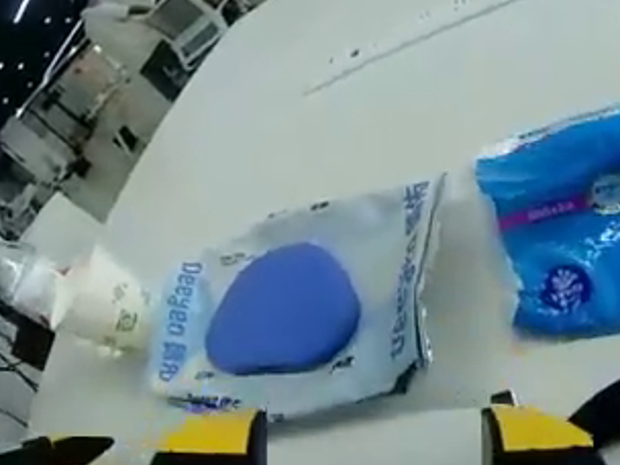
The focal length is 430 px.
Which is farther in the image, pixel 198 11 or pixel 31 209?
pixel 31 209

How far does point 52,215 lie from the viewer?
1.772 metres

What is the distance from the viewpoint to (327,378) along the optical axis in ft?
0.617

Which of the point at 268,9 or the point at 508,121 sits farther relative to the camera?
the point at 268,9

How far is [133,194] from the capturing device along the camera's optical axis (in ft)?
2.150

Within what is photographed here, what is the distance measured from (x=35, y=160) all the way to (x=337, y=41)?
5.777 m

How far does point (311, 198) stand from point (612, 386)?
0.738 feet

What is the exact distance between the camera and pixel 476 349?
0.515 ft

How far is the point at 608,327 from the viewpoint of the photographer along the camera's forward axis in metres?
0.120

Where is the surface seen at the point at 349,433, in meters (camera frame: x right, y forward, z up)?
(0.015, 0.173, -0.087)

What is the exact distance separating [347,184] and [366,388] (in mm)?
145

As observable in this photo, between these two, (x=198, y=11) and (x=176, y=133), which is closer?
(x=176, y=133)

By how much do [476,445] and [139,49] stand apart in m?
3.663

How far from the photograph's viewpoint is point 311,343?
7.92 inches

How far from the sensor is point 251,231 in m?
0.286

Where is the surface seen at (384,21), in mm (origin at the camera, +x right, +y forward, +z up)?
(71, 403, 218)

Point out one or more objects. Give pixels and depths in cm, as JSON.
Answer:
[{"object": "blue oval lid", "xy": [290, 308], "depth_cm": 22.2}, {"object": "white power strip", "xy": [447, 17], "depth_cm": 32.6}, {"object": "cream paper cup", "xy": [100, 302], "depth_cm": 28.6}]

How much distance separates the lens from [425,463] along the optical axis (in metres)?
0.143
